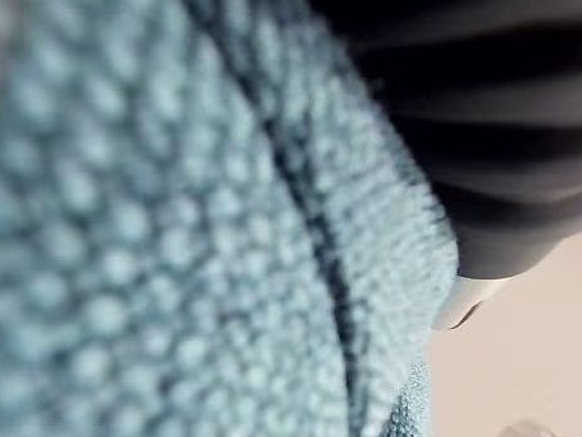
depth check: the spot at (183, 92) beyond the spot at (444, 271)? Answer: No
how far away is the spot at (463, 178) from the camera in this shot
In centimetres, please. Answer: 7
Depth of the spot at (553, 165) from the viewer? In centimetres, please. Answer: 6
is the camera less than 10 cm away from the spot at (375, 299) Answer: Yes
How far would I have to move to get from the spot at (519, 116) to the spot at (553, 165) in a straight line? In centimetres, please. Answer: 1
